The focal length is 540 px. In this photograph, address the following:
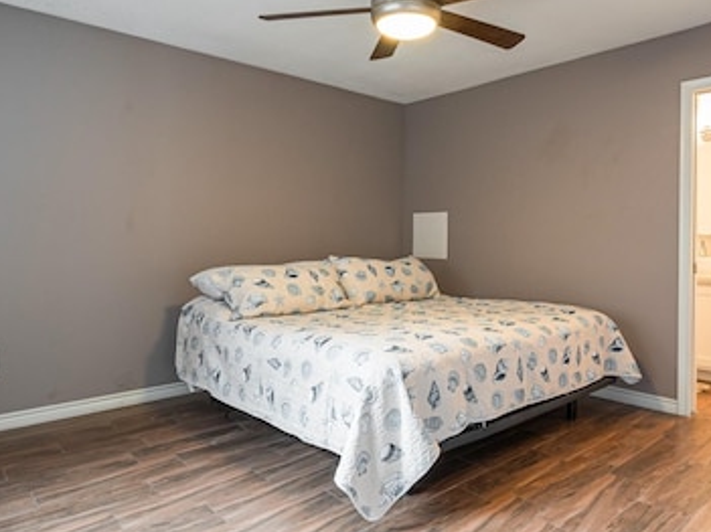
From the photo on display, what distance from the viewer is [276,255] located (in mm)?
4391

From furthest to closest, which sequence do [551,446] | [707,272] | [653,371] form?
[707,272] → [653,371] → [551,446]

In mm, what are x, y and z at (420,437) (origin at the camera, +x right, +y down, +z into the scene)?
(268, 677, 2167)

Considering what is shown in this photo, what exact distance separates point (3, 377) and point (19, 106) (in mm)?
1566

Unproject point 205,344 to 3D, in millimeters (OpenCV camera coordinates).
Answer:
(-899, 470, 3412)

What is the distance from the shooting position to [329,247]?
473 cm

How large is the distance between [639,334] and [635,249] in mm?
577

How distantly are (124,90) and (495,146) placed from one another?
282 cm

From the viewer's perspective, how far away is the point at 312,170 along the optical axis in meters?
4.58

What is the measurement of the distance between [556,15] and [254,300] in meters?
2.50

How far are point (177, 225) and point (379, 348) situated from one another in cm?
212

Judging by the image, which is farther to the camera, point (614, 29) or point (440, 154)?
point (440, 154)

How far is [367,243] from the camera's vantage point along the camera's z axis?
502 centimetres

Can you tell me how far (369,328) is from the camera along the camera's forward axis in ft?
9.51

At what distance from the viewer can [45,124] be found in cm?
334

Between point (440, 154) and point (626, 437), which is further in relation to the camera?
point (440, 154)

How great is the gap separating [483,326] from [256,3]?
223 cm

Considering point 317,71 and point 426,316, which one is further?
point 317,71

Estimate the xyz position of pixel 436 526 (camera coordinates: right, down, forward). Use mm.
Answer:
(327, 1011, 2144)

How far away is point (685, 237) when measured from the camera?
3265 millimetres

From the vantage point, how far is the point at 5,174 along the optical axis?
3225 millimetres

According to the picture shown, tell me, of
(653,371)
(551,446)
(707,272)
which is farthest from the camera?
(707,272)

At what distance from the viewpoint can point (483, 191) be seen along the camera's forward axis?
4.53 meters
